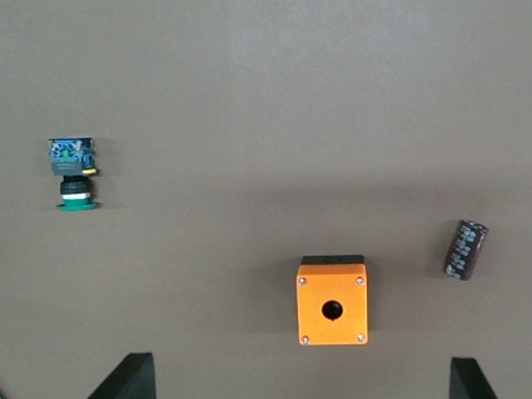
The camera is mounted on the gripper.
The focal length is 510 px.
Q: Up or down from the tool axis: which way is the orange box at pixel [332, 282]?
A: down
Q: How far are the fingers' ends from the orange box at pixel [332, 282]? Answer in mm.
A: 354mm
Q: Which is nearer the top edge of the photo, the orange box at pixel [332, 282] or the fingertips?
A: the orange box at pixel [332, 282]
